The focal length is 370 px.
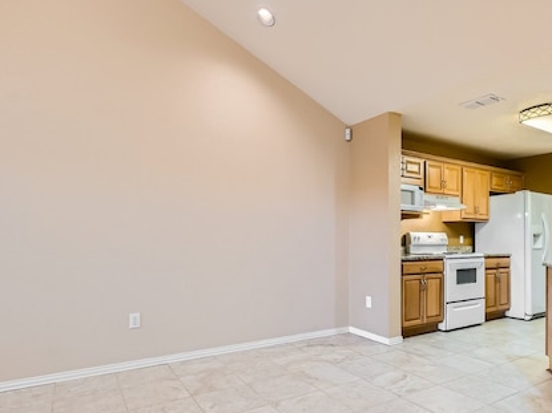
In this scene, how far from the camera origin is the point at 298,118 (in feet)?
13.6

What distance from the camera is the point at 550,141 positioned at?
4.64 metres

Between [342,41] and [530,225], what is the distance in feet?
11.4

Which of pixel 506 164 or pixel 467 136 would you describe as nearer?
pixel 467 136

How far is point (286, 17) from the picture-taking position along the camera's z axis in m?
3.30

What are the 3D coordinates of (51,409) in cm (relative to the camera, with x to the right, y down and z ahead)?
(-143, 132, 248)

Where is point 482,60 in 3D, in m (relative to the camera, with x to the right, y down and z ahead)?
(1.63, -1.14, 2.82)

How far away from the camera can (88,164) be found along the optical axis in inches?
127

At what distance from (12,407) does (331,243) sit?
3009 millimetres

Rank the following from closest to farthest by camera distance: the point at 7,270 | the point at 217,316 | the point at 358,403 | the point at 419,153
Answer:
the point at 358,403
the point at 7,270
the point at 217,316
the point at 419,153

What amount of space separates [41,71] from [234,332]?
2679 millimetres

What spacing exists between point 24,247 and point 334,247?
2.82 metres

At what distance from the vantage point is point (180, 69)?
363 centimetres

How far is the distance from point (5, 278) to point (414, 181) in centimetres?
403

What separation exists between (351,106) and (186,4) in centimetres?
183

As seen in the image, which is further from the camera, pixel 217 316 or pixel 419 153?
pixel 419 153

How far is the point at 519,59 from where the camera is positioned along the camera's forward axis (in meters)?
2.69

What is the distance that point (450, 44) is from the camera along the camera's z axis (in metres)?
2.81

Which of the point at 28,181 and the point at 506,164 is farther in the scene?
the point at 506,164

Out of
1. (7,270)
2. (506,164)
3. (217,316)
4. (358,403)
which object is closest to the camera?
(358,403)

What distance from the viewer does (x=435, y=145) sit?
16.6 ft

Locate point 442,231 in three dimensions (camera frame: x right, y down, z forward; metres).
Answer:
(2.45, 0.37, 5.16)

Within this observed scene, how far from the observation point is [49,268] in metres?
3.05
